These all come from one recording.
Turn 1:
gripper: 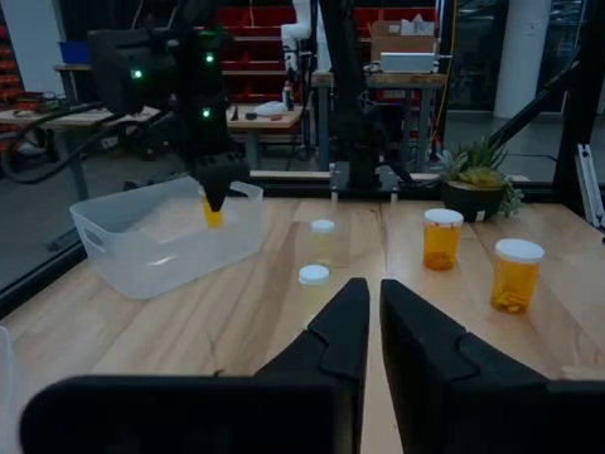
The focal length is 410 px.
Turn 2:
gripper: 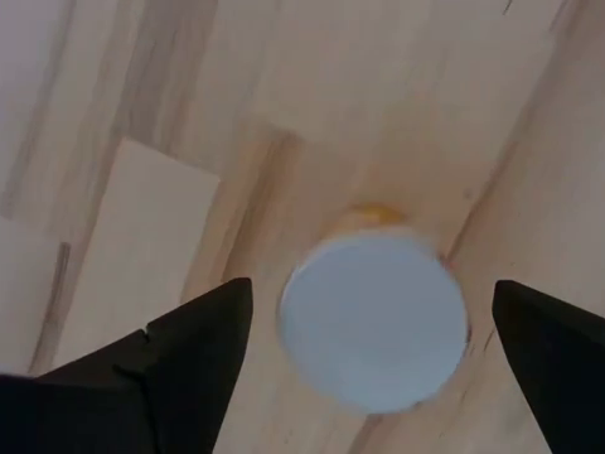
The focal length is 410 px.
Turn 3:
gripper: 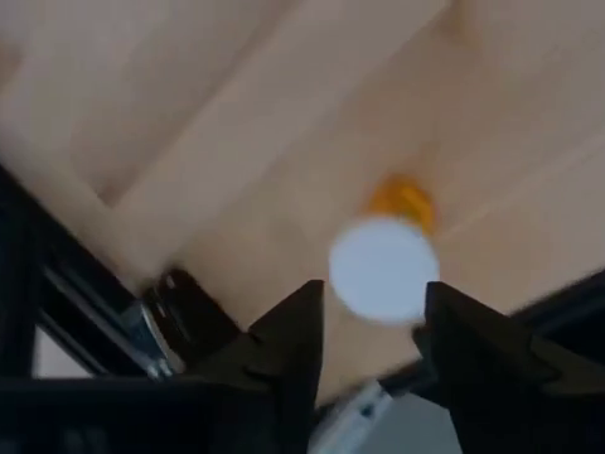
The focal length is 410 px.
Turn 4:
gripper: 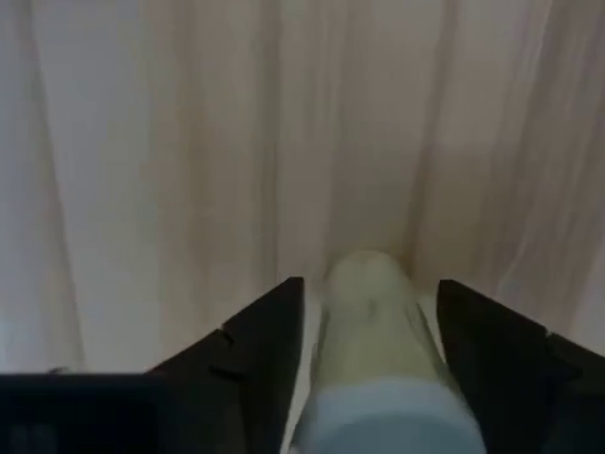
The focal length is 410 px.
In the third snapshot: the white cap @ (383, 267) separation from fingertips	68 mm
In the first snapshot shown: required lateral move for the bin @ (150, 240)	left
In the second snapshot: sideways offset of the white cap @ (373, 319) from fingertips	left: 3 mm
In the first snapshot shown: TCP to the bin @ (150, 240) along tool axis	301 mm
